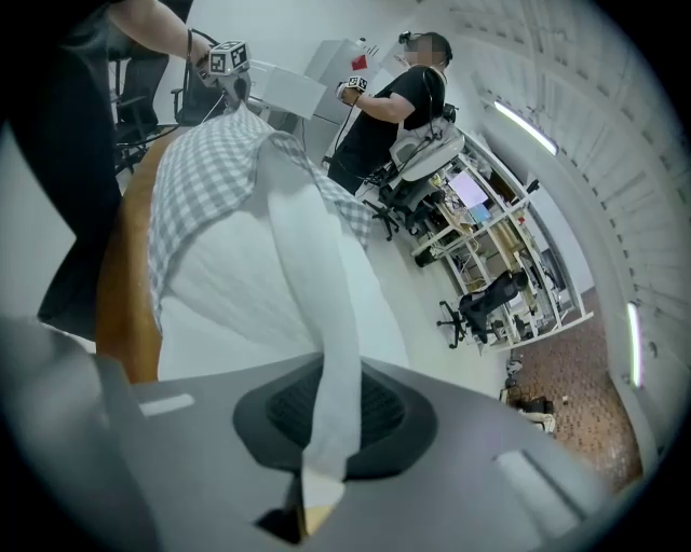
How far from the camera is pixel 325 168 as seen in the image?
2.303 meters
